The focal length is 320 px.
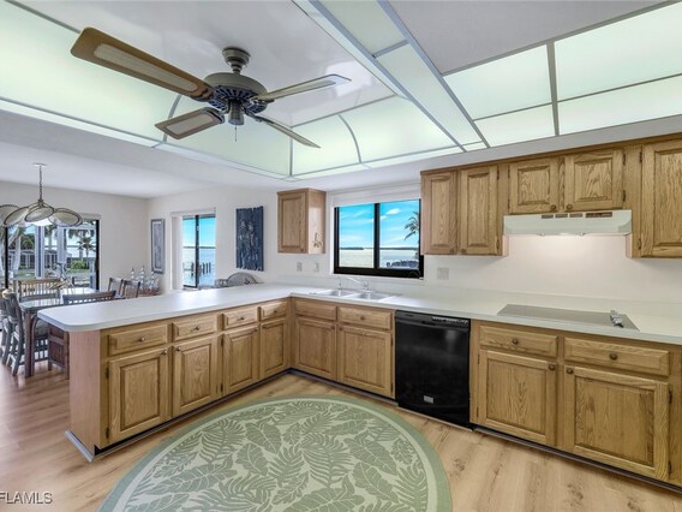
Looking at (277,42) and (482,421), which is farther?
(482,421)

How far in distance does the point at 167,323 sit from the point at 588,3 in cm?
301

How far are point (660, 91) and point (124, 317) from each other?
3.62 metres

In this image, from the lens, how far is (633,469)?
6.26 ft

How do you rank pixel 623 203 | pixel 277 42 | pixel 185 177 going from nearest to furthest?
pixel 277 42 < pixel 623 203 < pixel 185 177

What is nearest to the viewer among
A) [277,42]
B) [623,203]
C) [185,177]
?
[277,42]

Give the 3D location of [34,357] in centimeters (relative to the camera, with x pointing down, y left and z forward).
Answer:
(113, 341, 368)

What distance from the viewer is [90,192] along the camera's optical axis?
617 cm

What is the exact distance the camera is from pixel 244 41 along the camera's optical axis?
172cm

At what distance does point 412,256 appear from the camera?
3.61 metres

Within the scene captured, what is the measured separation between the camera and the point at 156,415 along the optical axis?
2473mm

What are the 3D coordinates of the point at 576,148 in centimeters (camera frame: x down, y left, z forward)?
(-82, -180, 235)

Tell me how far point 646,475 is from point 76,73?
14.2 ft

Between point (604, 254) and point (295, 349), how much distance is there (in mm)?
3054

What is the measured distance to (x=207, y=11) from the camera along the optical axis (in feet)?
4.95

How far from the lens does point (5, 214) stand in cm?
441

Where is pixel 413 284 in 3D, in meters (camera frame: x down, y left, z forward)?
(0.31, -0.80, 3.47)

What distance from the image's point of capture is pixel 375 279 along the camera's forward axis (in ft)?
12.2

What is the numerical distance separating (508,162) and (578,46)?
129cm

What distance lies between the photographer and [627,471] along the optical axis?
1962 mm

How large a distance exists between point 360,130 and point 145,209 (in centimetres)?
593

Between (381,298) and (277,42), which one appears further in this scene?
(381,298)

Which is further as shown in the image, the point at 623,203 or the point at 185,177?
the point at 185,177
